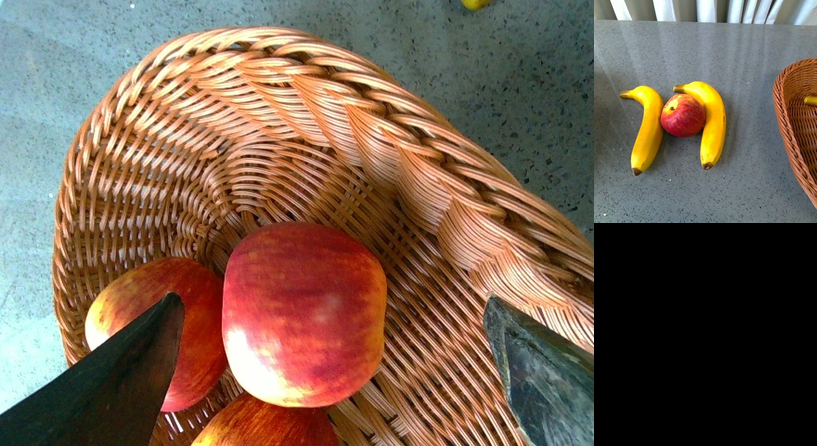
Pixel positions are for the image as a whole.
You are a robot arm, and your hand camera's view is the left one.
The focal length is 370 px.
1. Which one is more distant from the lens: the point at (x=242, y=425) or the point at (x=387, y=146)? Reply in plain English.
My answer is the point at (x=242, y=425).
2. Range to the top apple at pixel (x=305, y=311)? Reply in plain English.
Estimated at 12.8 cm.
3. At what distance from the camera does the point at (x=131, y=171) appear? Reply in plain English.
That's 22.2 cm.
